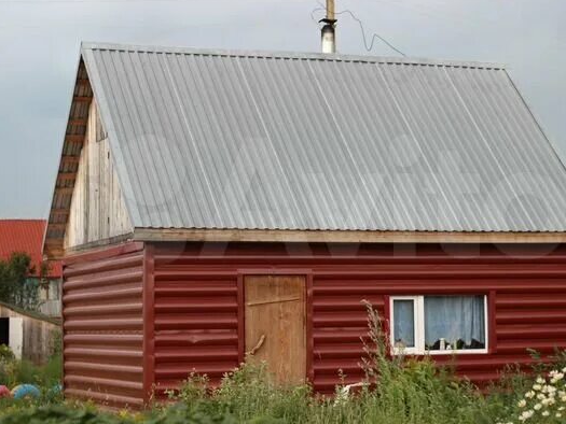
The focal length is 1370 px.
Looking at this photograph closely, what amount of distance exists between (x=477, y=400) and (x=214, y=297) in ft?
13.5

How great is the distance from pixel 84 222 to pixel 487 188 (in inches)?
274

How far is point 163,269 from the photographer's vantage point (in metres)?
19.6

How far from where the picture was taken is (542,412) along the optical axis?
14.8 metres

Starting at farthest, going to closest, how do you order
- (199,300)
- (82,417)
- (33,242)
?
(33,242), (199,300), (82,417)

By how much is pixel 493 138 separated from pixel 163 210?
6567mm

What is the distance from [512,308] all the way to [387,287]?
7.33ft

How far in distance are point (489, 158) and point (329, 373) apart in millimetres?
4775

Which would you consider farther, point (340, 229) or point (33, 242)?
point (33, 242)

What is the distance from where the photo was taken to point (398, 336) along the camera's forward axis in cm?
2087

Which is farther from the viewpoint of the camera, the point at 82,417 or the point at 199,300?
the point at 199,300

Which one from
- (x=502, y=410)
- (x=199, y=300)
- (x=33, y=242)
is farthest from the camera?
(x=33, y=242)

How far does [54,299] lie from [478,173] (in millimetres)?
46928

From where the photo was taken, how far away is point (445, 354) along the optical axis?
829 inches

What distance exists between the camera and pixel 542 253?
858 inches

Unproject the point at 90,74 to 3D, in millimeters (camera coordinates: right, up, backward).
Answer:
(-3064, 2183, -21735)

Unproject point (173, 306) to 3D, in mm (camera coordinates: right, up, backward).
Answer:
(-1579, -1355, -19647)

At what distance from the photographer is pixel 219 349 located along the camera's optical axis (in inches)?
781

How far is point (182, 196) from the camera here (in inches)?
777

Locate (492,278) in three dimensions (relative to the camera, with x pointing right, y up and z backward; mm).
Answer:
(3293, -1044, -21450)

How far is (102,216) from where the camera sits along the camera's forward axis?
22.1 metres

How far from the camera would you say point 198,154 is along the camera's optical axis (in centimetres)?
2079

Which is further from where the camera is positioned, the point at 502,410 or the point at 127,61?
the point at 127,61
